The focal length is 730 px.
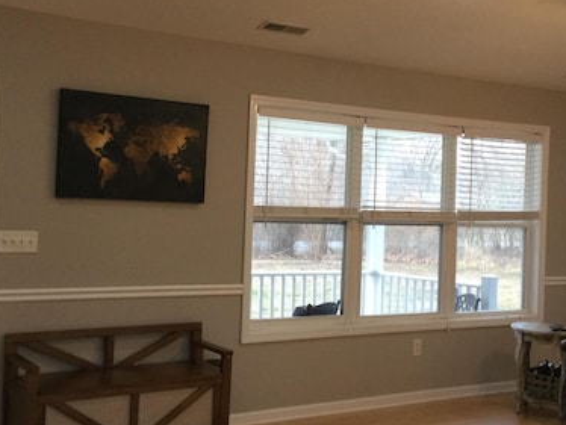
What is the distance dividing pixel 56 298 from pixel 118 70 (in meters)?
1.29

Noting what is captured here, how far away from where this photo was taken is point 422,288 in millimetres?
5282

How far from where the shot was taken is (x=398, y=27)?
435cm

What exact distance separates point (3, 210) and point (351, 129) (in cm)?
224

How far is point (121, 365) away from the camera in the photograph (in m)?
4.11

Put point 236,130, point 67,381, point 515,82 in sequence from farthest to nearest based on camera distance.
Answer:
point 515,82
point 236,130
point 67,381

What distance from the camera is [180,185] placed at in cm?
424

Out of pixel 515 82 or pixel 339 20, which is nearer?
pixel 339 20

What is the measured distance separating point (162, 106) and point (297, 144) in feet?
3.15

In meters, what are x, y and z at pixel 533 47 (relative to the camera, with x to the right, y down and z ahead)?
(1.67, -1.10, 4.78)

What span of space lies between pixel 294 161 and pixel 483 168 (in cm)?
161

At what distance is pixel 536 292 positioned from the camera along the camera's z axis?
5673 millimetres

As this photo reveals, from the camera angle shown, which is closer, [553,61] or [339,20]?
[339,20]

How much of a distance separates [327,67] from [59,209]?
192 cm

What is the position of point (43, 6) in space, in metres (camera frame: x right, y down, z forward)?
(-1.24, -1.07, 3.81)

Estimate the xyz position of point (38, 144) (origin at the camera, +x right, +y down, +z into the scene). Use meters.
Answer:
(-1.29, -0.36, 3.89)

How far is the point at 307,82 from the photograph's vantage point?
4.67 m

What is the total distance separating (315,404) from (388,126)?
1930 mm

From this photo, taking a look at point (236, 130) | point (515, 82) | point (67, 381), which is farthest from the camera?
point (515, 82)

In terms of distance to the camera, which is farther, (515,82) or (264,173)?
(515,82)

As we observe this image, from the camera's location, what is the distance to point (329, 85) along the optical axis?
4743 mm

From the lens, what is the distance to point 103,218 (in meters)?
4.07

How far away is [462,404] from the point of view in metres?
5.17
